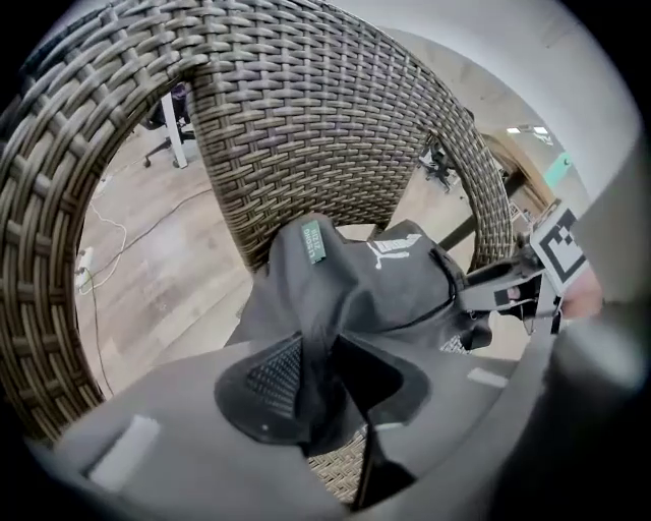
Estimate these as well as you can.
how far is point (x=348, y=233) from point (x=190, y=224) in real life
About 82.5 cm.
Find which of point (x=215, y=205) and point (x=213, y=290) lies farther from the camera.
Point (x=215, y=205) is the farther one.
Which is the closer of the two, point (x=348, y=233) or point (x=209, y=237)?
Point (x=209, y=237) is closer to the camera.
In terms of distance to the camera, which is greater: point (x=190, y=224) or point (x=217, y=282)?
That would be point (x=190, y=224).
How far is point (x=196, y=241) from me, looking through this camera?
Maybe 59.4 cm.
